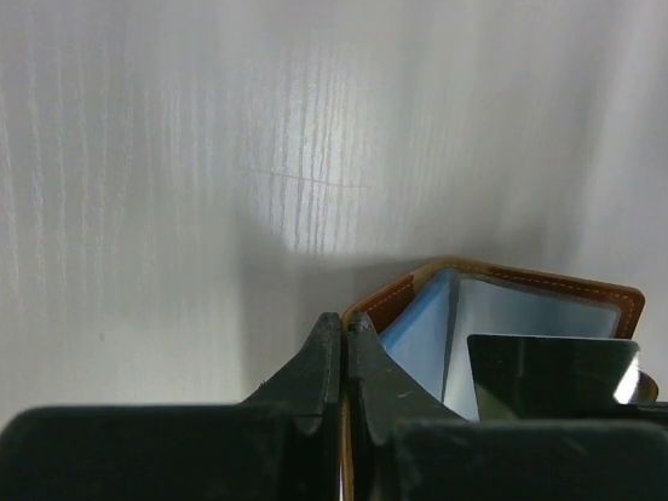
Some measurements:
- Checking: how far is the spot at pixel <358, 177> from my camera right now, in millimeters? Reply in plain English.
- The spot at pixel <358, 177> sits 167 millimeters from the camera.
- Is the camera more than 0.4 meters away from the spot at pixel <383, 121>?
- Nope
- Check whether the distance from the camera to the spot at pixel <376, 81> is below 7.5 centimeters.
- Nope
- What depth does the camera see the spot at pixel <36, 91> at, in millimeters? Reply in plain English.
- The range from the camera to the spot at pixel <36, 91> is 121 millimeters.
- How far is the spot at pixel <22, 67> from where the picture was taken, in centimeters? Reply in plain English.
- The spot at pixel <22, 67> lies at roughly 11.8 centimeters from the camera.
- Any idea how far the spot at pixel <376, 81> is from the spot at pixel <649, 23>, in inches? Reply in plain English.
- The 3D distance between the spot at pixel <376, 81> and the spot at pixel <649, 23> comes to 5.3 inches.
